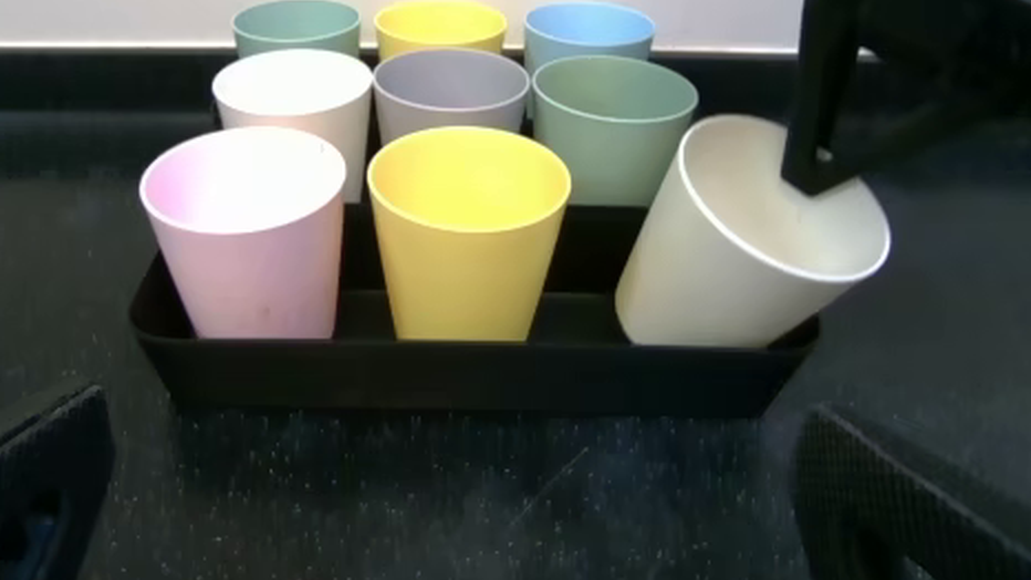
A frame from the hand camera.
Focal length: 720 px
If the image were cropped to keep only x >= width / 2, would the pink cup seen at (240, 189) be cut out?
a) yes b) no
a) yes
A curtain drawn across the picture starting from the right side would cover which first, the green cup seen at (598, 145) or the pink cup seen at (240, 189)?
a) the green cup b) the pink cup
a) the green cup
